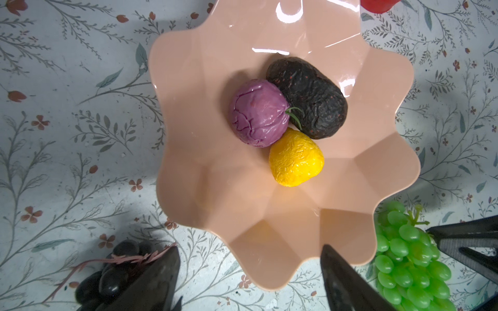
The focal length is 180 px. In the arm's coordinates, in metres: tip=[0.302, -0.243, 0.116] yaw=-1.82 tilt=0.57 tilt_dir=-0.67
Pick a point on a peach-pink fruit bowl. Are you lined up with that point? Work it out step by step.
Peach-pink fruit bowl: at (220, 193)
Spot straight below the gripper: (230, 222)
Error right in the picture ~ -0.007 m
Error up in the picture ~ 0.022 m
Picture right, in the arm's axes = (cos(yaw), sin(yaw)) = (cos(-1.82), sin(-1.82)) = (-0.247, -0.969)
Picture up, in the arm's axes = (-sin(yaw), cos(yaw)) = (0.969, -0.247)
Move = error right * picture right + error up * picture up = -0.007 * (-0.247, -0.969) + 0.022 * (0.969, -0.247) = (0.023, 0.001) m
Target = tip + move = (0.302, -0.243) + (0.023, 0.001) = (0.325, -0.242) m
Distance to move = sqrt(0.023**2 + 0.001**2) = 0.023 m
Lined up (within 0.02 m)? 0.023 >= 0.02, so no
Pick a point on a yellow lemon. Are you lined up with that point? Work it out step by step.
Yellow lemon: at (296, 156)
Spot straight below the gripper: (230, 222)
Error right in the picture ~ 0.059 m
Error up in the picture ~ 0.053 m
Picture right, in the arm's axes = (cos(yaw), sin(yaw)) = (cos(-1.82), sin(-1.82)) = (-0.247, -0.969)
Picture up, in the arm's axes = (-sin(yaw), cos(yaw)) = (0.969, -0.247)
Move = error right * picture right + error up * picture up = 0.059 * (-0.247, -0.969) + 0.053 * (0.969, -0.247) = (0.037, -0.070) m
Target = tip + move = (0.302, -0.243) + (0.037, -0.070) = (0.339, -0.313) m
Distance to move = sqrt(0.037**2 + (-0.070)**2) = 0.079 m
Lined up (within 0.02 m)? 0.079 >= 0.02, so no
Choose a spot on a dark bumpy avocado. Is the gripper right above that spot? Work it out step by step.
Dark bumpy avocado: at (310, 92)
Spot straight below the gripper: (230, 222)
Error right in the picture ~ 0.071 m
Error up in the picture ~ 0.107 m
Picture right, in the arm's axes = (cos(yaw), sin(yaw)) = (cos(-1.82), sin(-1.82)) = (-0.247, -0.969)
Picture up, in the arm's axes = (-sin(yaw), cos(yaw)) = (0.969, -0.247)
Move = error right * picture right + error up * picture up = 0.071 * (-0.247, -0.969) + 0.107 * (0.969, -0.247) = (0.086, -0.095) m
Target = tip + move = (0.302, -0.243) + (0.086, -0.095) = (0.388, -0.338) m
Distance to move = sqrt(0.086**2 + (-0.095)**2) = 0.128 m
Lined up (within 0.02 m)? 0.128 >= 0.02, so no
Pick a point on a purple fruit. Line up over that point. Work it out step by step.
Purple fruit: at (258, 117)
Spot straight below the gripper: (230, 222)
Error right in the picture ~ 0.021 m
Error up in the picture ~ 0.083 m
Picture right, in the arm's axes = (cos(yaw), sin(yaw)) = (cos(-1.82), sin(-1.82)) = (-0.247, -0.969)
Picture up, in the arm's axes = (-sin(yaw), cos(yaw)) = (0.969, -0.247)
Move = error right * picture right + error up * picture up = 0.021 * (-0.247, -0.969) + 0.083 * (0.969, -0.247) = (0.075, -0.041) m
Target = tip + move = (0.302, -0.243) + (0.075, -0.041) = (0.377, -0.284) m
Distance to move = sqrt(0.075**2 + (-0.041)**2) = 0.085 m
Already lined up (within 0.02 m)? 0.085 >= 0.02, so no
